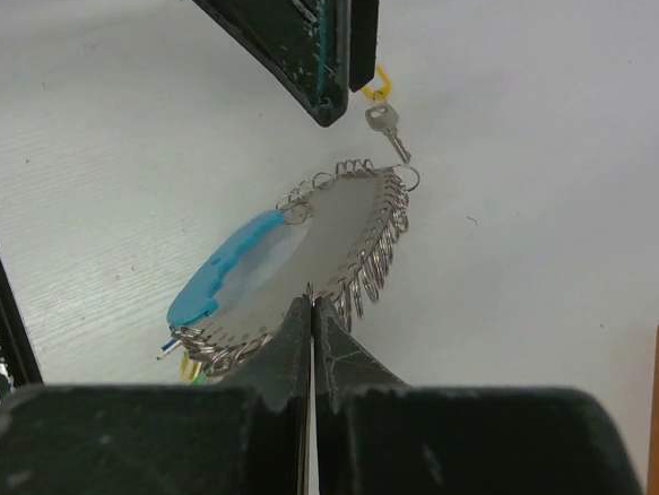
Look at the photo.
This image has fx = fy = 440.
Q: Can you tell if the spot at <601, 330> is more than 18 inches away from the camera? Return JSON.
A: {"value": false}
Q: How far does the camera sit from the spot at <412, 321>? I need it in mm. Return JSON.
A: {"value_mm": 304}
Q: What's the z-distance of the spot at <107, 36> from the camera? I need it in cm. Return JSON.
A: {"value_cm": 31.9}
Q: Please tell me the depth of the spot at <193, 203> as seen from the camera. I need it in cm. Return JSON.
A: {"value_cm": 29.7}
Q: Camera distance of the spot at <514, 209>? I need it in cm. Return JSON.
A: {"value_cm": 34.7}
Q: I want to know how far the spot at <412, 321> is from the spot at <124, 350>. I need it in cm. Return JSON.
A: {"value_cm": 18.6}
